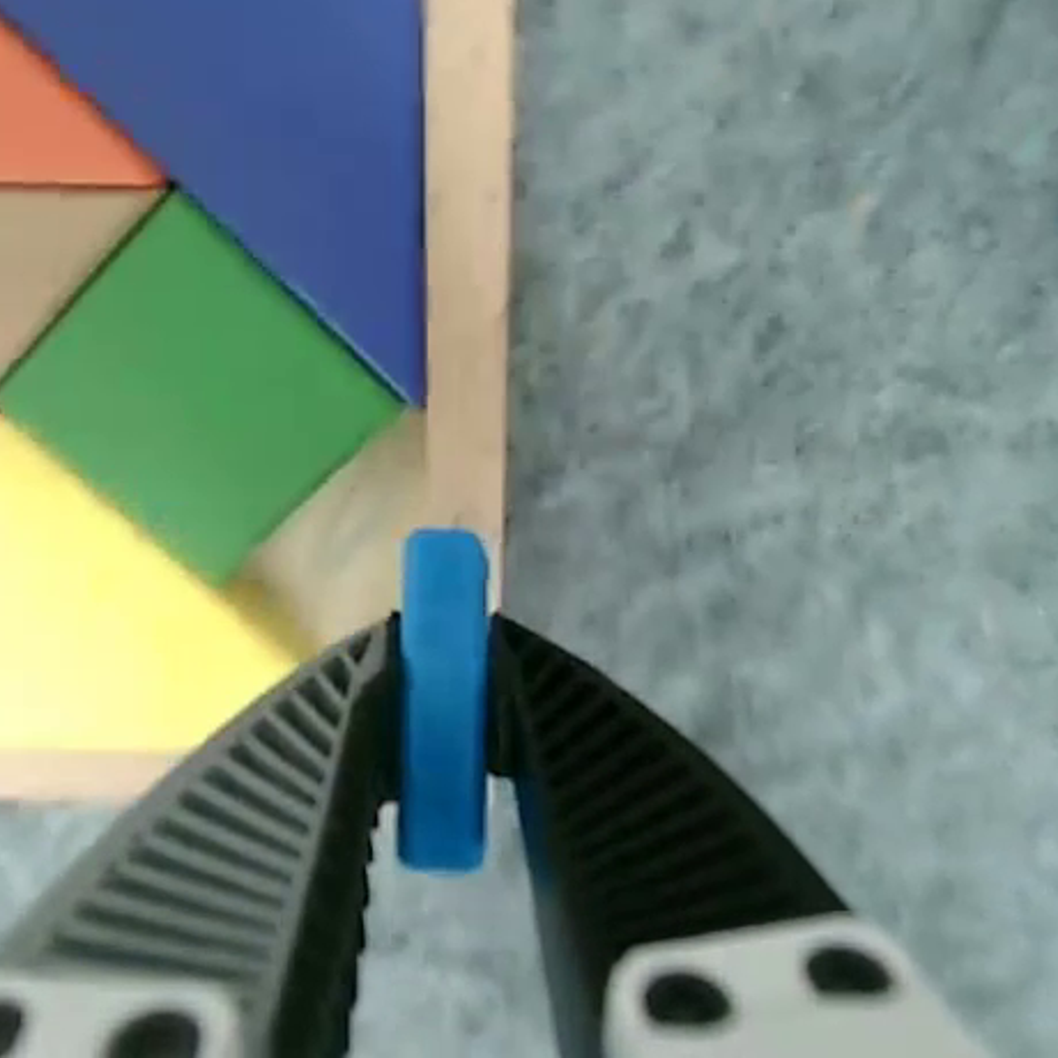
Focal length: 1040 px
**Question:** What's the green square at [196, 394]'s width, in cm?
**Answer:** ~3.4 centimetres.

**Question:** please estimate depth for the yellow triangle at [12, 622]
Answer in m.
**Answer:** ~0.138 metres.

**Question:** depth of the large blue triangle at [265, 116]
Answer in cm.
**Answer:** ~11.2 centimetres.

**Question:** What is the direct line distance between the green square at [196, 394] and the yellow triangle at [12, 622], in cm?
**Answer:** ~4.3 centimetres.

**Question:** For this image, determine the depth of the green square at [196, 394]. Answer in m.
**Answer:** ~0.124 metres.

